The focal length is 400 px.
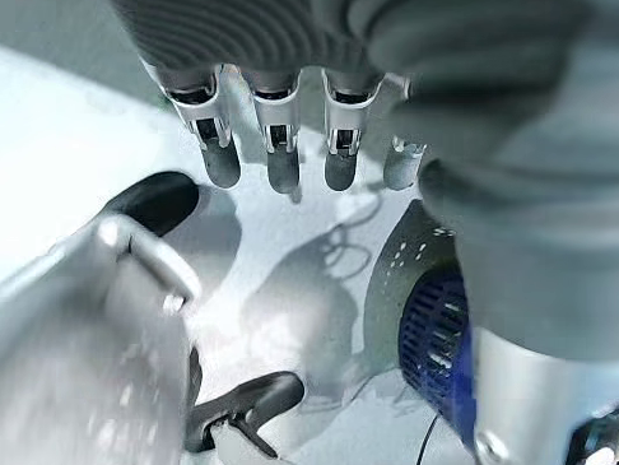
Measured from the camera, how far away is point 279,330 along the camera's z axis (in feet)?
2.051

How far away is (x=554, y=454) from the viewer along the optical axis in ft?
0.259

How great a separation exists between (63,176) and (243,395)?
0.374 meters

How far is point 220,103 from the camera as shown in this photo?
0.154 metres

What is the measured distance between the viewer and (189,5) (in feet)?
0.241

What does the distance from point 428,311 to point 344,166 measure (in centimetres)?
44.0

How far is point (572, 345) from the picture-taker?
0.219ft

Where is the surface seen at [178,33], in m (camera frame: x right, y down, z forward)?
(-0.025, -0.038, 0.082)

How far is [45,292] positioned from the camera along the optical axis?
142mm

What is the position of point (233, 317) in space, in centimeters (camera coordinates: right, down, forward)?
(-11.6, 13.2, 60.0)

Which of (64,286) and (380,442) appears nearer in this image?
(64,286)

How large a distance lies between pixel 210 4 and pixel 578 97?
0.057 metres

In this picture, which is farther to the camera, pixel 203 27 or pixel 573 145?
pixel 203 27

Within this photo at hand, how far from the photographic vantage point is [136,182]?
0.516 m

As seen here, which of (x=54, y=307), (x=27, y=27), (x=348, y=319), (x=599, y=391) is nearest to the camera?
(x=599, y=391)

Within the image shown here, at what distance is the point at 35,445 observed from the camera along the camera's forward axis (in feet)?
0.295

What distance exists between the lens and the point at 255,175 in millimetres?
584

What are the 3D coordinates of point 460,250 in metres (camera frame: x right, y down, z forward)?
(0.028, 0.004, 0.075)

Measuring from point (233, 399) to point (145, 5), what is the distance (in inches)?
21.91

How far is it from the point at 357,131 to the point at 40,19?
1.645 feet

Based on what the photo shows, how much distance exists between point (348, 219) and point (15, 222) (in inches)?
17.57

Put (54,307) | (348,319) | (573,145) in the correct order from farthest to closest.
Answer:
(348,319) → (54,307) → (573,145)
